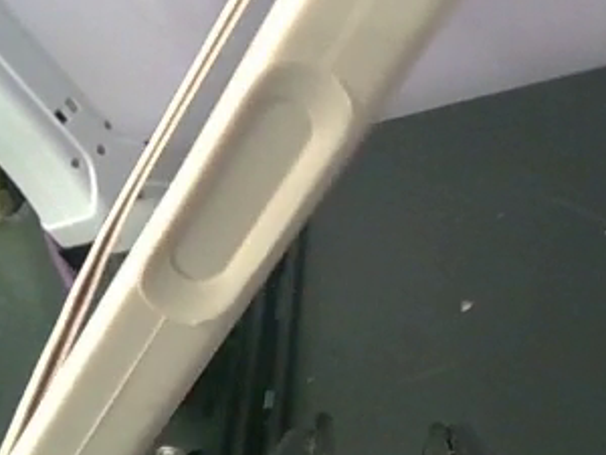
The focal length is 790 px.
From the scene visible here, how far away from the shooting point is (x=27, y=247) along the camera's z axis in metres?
0.779

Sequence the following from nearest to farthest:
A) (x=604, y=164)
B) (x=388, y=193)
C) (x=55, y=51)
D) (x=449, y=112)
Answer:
(x=604, y=164) < (x=388, y=193) < (x=449, y=112) < (x=55, y=51)

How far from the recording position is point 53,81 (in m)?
0.441

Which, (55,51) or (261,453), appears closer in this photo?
(261,453)

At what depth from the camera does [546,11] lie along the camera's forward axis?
68.6 cm

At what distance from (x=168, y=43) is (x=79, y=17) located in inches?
3.44

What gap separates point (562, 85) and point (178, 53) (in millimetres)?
371

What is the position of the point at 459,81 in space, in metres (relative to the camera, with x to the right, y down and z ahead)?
(0.148, -0.138, 0.736)

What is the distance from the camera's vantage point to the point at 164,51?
78.7 centimetres

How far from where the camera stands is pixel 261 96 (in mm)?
66

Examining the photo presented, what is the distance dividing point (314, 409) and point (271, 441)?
0.034 m

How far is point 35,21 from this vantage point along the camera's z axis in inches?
30.53

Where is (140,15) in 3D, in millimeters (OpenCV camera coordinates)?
(-155, -204, 761)

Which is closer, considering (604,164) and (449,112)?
(604,164)

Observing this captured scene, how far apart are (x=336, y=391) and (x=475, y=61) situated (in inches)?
14.06

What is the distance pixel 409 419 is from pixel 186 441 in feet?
0.472

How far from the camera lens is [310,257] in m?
0.630

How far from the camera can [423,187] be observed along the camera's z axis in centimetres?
64.5

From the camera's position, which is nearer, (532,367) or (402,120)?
(532,367)

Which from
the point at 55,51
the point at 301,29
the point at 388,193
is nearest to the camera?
the point at 301,29

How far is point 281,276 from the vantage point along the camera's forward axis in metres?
0.618

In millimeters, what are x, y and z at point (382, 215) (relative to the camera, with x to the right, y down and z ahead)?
(65, -10, 637)

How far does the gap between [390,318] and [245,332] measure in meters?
0.106
